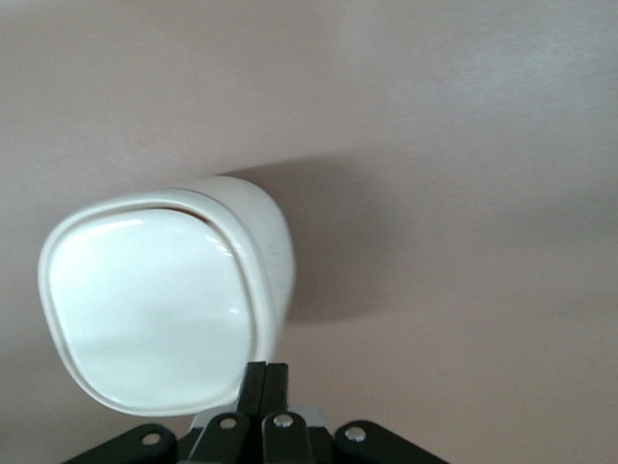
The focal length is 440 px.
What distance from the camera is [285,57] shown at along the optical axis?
32.0 cm

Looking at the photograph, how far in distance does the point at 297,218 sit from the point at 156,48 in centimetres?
17.1

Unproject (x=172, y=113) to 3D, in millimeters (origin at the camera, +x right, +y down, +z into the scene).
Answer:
(-108, -94, 340)

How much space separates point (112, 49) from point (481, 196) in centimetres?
30.5

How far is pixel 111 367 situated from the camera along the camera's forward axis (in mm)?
250

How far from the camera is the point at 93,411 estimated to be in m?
0.420

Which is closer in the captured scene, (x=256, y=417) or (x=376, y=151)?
(x=256, y=417)

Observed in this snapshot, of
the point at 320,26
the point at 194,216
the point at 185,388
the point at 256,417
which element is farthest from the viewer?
the point at 320,26

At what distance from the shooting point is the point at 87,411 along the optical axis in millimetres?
421

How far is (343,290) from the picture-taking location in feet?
1.179

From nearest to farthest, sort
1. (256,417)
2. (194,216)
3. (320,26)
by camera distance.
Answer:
1. (256,417)
2. (194,216)
3. (320,26)

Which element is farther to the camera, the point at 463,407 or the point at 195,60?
the point at 463,407

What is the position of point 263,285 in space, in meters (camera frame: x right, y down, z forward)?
(-0.025, 0.029, 0.234)

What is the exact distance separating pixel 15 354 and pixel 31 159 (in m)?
0.196

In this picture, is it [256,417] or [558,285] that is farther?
[558,285]

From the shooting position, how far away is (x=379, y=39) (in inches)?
12.22

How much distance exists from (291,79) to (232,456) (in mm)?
280

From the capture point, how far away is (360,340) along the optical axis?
36.8cm

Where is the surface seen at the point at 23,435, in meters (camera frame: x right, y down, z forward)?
(-0.293, 0.209, 0.439)

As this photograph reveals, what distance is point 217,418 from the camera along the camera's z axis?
108 mm

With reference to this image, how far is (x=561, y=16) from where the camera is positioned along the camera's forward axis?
29.4 centimetres

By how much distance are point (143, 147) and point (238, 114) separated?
8.4cm

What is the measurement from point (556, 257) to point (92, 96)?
384 mm
